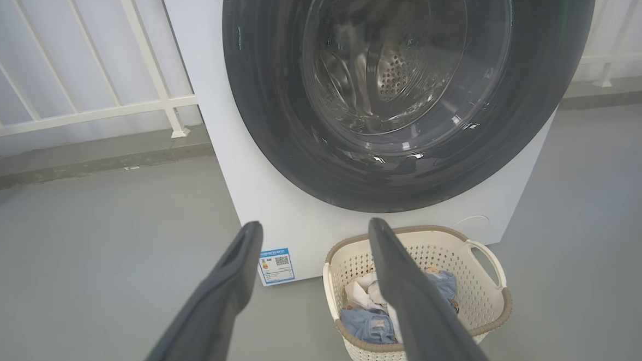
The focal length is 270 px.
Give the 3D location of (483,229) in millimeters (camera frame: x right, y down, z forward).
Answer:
(356, 109, 587)

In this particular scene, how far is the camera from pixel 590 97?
4.293 ft

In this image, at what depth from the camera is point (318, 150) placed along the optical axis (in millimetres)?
402

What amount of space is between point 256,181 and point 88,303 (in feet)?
1.67

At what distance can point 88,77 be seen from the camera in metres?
0.84

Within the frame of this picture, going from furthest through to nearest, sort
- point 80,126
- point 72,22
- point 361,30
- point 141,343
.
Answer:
1. point 80,126
2. point 72,22
3. point 141,343
4. point 361,30

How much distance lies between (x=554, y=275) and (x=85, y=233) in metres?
1.18

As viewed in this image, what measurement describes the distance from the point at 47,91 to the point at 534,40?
1.27 meters

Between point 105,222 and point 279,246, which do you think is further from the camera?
point 105,222

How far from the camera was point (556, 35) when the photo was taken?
33.8 cm

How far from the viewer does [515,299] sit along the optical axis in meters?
0.53

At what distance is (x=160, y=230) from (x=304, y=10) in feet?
2.28

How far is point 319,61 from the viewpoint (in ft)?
1.25

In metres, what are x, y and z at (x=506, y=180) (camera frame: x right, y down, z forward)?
(0.358, 0.001, 0.515)

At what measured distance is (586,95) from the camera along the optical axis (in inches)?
51.67

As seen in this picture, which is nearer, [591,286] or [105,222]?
[591,286]

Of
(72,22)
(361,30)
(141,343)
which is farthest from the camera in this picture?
(72,22)

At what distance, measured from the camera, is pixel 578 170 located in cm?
88.5

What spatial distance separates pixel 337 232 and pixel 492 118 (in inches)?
12.65

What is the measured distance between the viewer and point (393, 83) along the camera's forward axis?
0.44 metres

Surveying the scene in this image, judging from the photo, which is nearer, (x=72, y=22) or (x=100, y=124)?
(x=72, y=22)

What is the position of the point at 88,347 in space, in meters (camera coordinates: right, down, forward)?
(-0.447, 0.321, 0.499)

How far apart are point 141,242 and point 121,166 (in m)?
0.42
